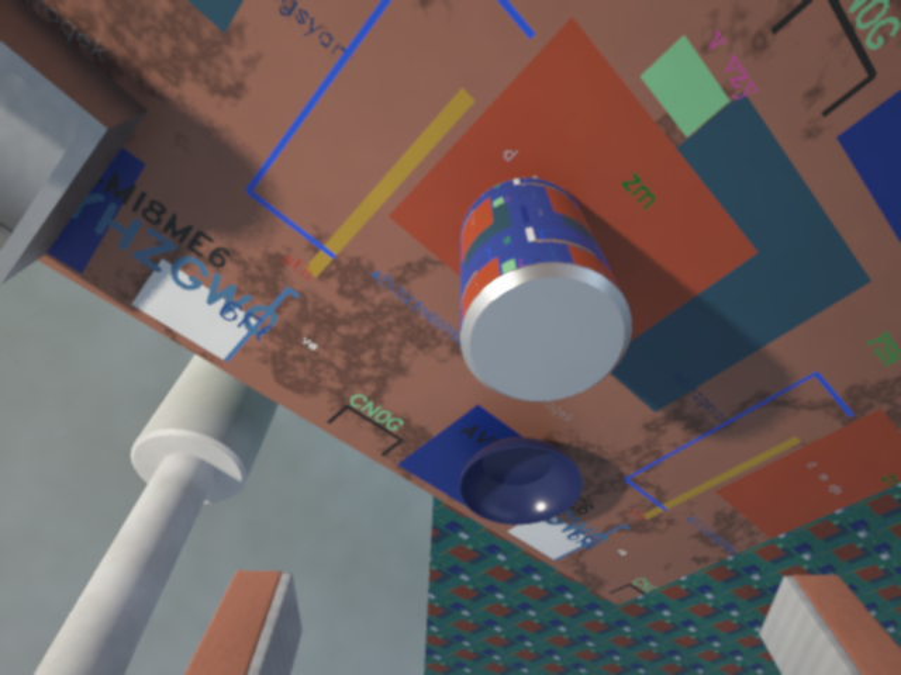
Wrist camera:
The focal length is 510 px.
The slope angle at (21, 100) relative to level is 0°.
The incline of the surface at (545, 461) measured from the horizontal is 3°.
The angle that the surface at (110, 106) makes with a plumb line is 0°.
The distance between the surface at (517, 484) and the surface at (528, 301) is 10.4 inches.
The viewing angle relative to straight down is 36°.
